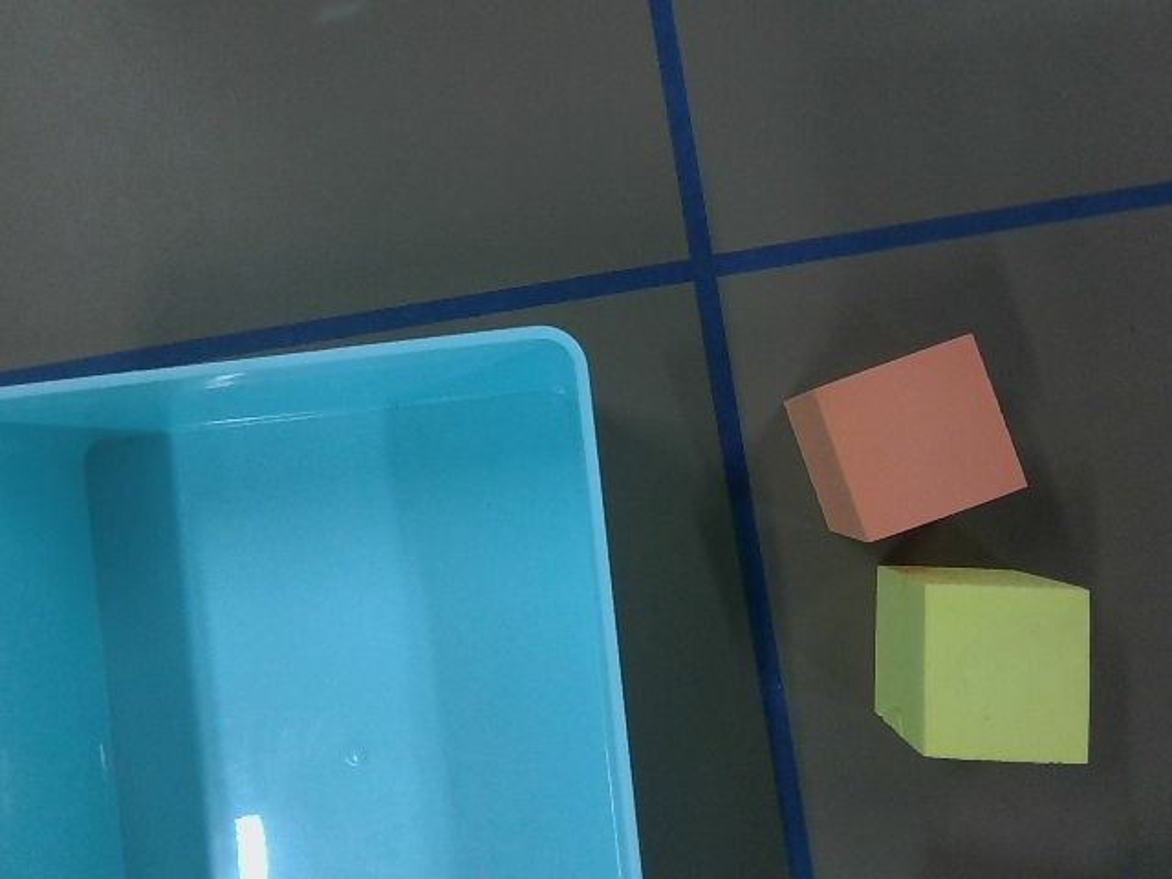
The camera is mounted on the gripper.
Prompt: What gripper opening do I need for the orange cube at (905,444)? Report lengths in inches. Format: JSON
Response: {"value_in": 3.0}

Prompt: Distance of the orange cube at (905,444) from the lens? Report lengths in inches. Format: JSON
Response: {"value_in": 12.6}

